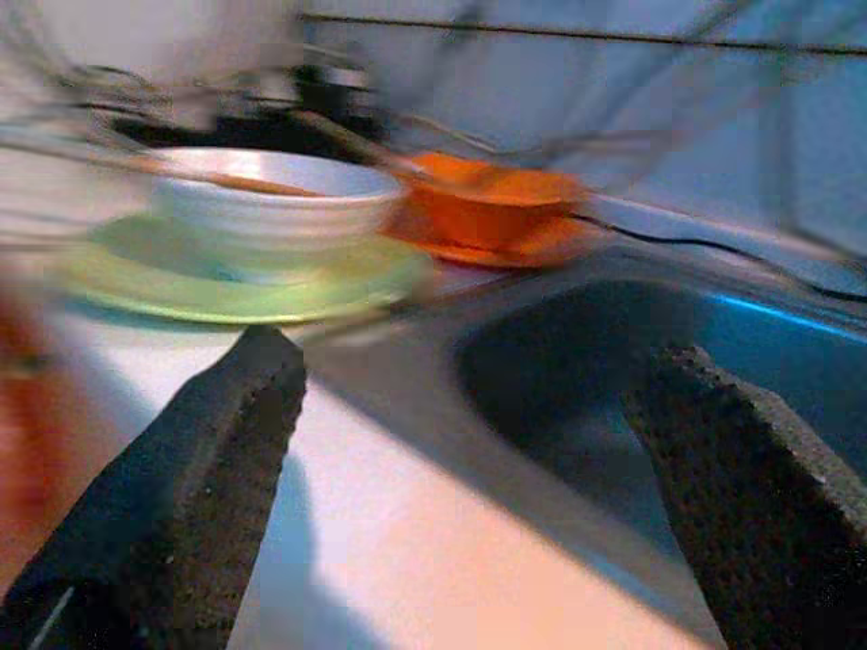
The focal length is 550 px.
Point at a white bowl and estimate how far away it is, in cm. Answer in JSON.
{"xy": [263, 237], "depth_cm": 30.0}
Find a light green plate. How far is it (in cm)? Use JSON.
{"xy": [133, 264], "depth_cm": 33.8}
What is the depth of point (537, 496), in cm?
20.4
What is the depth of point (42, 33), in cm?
66.4
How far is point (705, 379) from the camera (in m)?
0.082
